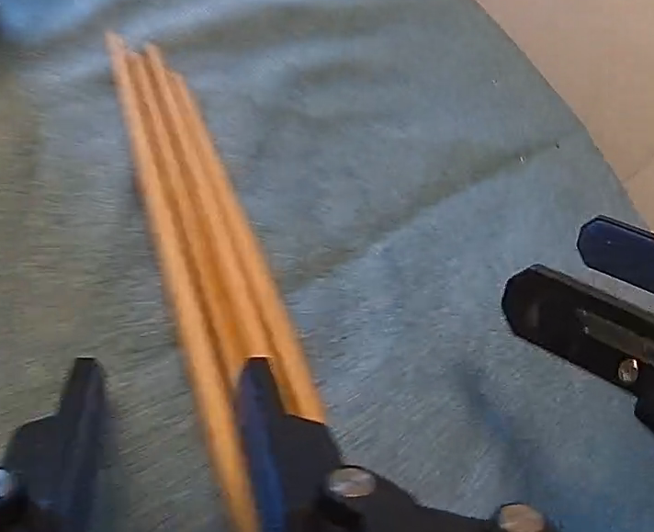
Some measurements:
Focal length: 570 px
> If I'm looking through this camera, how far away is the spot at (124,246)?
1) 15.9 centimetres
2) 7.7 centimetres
1)
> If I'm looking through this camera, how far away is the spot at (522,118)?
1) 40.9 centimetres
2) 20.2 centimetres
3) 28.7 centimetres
3)
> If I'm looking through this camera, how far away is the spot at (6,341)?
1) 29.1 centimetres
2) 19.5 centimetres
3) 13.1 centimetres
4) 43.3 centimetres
3)
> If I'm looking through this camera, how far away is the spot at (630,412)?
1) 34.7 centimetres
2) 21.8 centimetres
2)
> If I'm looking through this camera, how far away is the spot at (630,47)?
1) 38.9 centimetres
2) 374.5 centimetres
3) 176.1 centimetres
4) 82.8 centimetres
1)
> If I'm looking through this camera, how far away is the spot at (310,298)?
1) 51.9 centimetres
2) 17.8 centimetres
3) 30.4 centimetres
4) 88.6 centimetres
2)
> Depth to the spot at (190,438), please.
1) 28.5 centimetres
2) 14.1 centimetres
2)
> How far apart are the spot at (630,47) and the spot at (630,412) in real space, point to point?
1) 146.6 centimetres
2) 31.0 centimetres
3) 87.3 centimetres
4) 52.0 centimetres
2)
